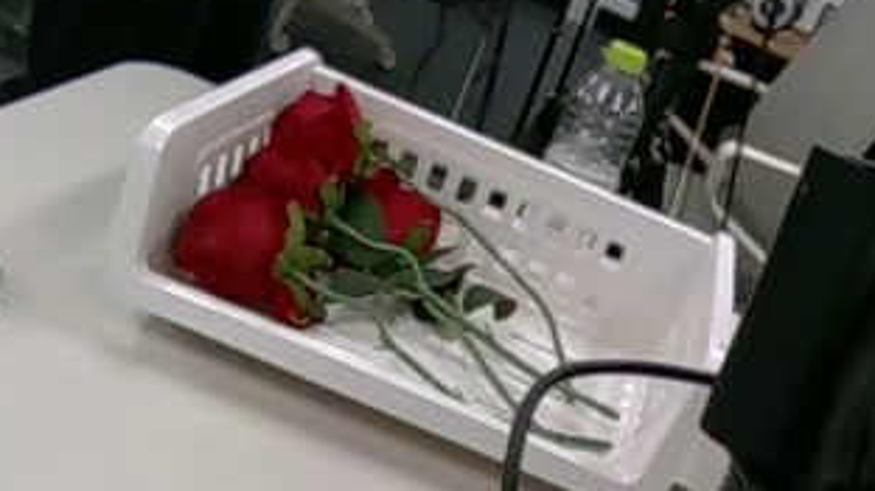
> Taking max over x of the image's centre point and the red rose at pixel (279,172), which would be picked, the object or the centre?
the centre
> Bucketing x into two bins where bin 0 is the left half, which does the red rose at pixel (279,172) fall in, column 0 or column 1?
column 0
